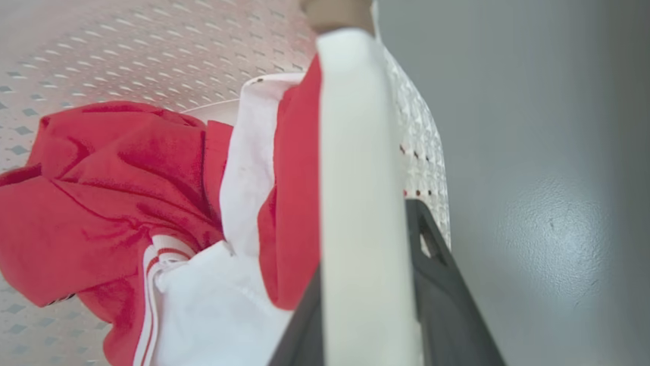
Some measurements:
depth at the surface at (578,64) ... 18.0 centimetres
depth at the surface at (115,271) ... 18.3 centimetres
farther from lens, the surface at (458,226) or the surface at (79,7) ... the surface at (458,226)
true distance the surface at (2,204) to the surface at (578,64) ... 29.1 centimetres
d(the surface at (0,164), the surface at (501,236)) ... 27.0 centimetres
